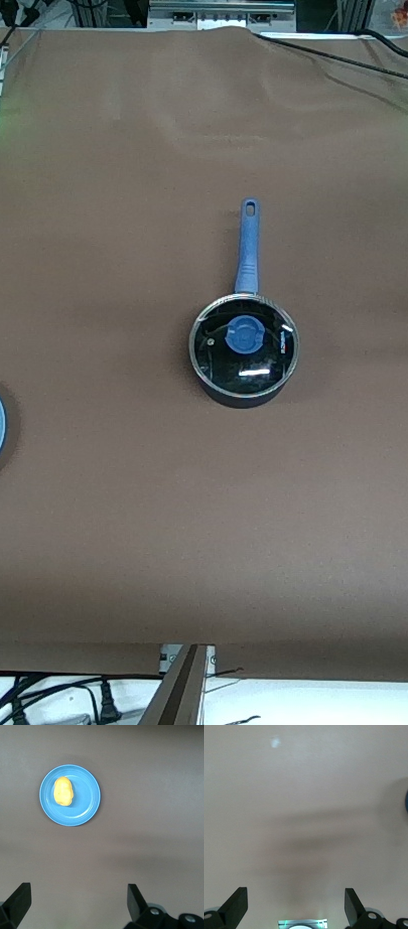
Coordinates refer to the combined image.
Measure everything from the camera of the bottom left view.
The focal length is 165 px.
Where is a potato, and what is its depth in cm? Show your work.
Position in the image: (63, 791)
Opposite edges: (63, 776), (63, 805)
Size in the image = 805 - 776 = 29 px
Real size ≈ 8.9 cm
Depth = focal length × real size / size in the image = 165 × 8.9 / 29 = 50.6 cm
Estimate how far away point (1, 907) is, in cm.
10.9
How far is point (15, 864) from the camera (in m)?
0.608
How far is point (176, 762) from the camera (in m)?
0.549
